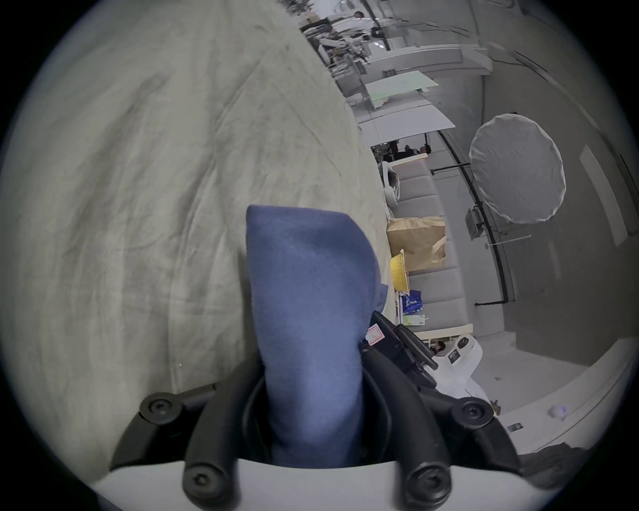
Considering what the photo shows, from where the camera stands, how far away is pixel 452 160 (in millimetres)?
6071

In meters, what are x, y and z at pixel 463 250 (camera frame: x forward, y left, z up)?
(5.243, -4.907, 0.204)

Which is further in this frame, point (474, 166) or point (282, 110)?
point (474, 166)

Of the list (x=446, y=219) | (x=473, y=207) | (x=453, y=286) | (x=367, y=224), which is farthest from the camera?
(x=473, y=207)

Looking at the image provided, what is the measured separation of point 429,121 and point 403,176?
220.5 cm

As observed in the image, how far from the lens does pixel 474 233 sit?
16.517ft

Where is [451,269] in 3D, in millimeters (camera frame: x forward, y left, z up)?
(867, -715, -71)

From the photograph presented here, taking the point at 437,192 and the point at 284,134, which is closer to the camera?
the point at 284,134

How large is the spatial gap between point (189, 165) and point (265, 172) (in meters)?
0.069

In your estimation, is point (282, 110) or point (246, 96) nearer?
point (246, 96)

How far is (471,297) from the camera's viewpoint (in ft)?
15.890

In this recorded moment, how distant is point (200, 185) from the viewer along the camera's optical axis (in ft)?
0.286

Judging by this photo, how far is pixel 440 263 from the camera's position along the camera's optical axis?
0.741m

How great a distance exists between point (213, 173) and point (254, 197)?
36 mm

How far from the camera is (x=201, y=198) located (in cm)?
8.8

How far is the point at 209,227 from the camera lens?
0.092 m

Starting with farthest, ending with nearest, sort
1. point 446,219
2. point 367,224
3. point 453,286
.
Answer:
point 446,219
point 453,286
point 367,224

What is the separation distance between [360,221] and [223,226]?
33.0 cm

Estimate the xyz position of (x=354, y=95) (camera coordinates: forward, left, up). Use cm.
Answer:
(368.2, -90.5, 417.3)

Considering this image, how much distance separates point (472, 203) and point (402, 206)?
6789 mm

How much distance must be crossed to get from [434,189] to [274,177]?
122.4 centimetres

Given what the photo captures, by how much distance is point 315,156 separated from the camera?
243 millimetres

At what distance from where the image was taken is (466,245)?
5.205m
